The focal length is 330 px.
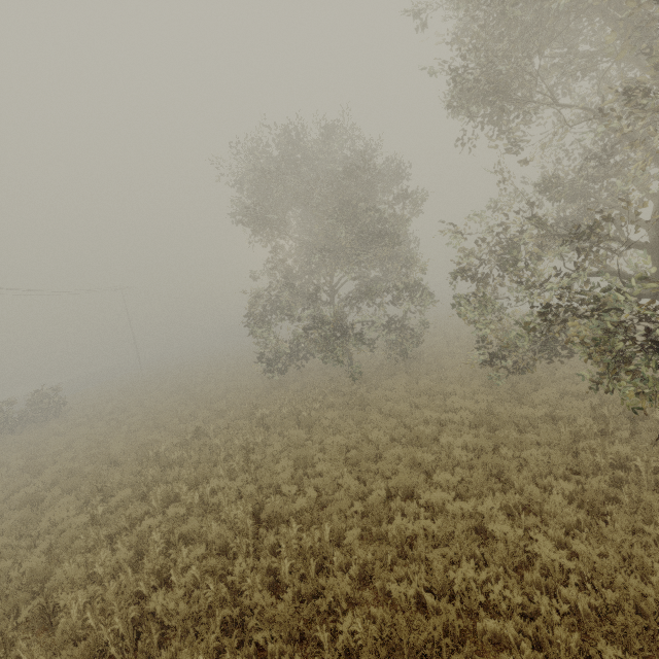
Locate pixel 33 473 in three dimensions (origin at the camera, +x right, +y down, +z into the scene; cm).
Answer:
(-1261, 612, 1403)

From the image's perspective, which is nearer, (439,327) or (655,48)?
(655,48)

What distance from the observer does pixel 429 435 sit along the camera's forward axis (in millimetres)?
10531

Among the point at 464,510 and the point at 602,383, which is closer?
the point at 464,510

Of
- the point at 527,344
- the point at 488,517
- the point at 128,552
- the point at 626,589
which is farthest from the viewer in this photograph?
the point at 527,344

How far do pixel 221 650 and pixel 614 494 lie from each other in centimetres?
768

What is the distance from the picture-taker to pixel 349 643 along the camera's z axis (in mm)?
4793

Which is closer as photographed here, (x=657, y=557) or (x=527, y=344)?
(x=657, y=557)

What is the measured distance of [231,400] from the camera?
2042cm

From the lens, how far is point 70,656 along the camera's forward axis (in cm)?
561

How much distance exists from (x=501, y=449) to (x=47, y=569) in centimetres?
1102

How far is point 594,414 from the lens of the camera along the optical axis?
358 inches

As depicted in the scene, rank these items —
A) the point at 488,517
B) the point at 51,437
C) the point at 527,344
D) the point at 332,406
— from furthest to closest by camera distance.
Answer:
the point at 51,437 → the point at 332,406 → the point at 527,344 → the point at 488,517

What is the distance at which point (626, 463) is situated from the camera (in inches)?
289

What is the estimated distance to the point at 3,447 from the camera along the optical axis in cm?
1975

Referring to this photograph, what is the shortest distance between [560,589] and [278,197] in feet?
55.7

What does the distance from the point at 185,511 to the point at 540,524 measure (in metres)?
8.17

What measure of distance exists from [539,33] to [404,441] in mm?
11674

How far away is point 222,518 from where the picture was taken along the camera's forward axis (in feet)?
26.1

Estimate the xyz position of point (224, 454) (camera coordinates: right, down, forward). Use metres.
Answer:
(-3.62, 4.34, 11.42)

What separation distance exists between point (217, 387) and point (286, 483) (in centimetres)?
1648

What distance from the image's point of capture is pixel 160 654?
17.3ft
